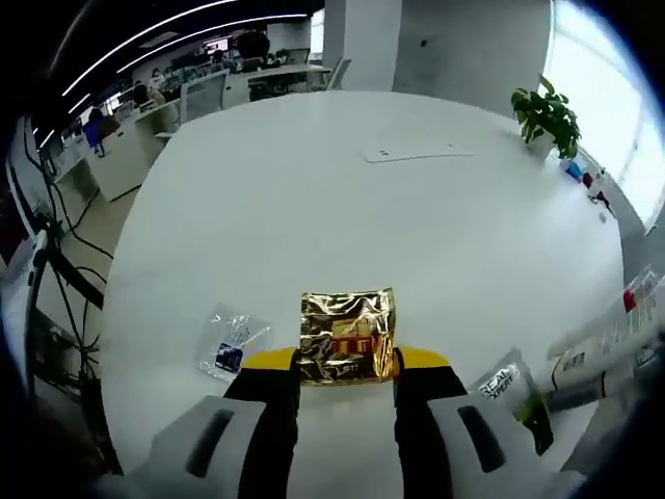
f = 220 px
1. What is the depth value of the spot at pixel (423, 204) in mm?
279 millimetres
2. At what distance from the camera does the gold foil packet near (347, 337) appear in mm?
121 millimetres
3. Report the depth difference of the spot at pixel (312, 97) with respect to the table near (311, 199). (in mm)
369 millimetres
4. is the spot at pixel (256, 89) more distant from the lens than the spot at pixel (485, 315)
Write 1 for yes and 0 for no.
1
